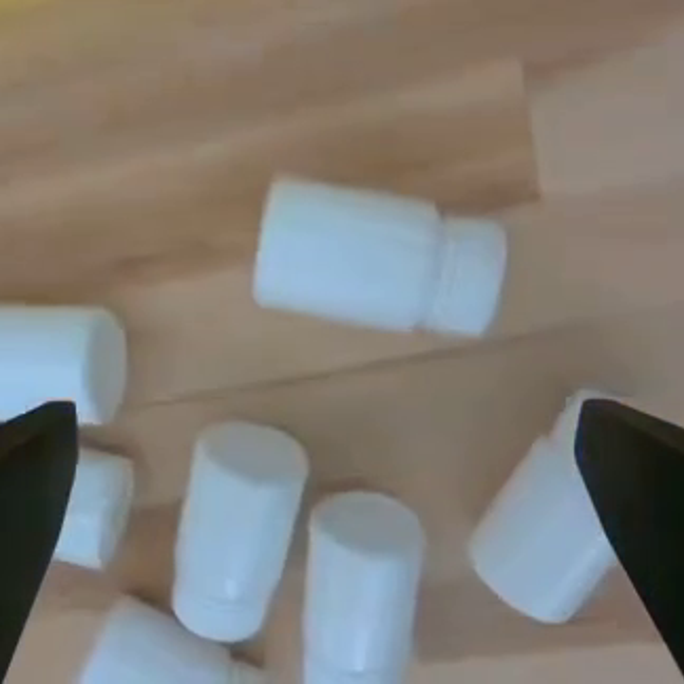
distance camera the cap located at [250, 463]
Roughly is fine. 0.23 meters
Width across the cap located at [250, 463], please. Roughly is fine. 0.04 meters
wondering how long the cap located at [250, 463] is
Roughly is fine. 0.08 meters
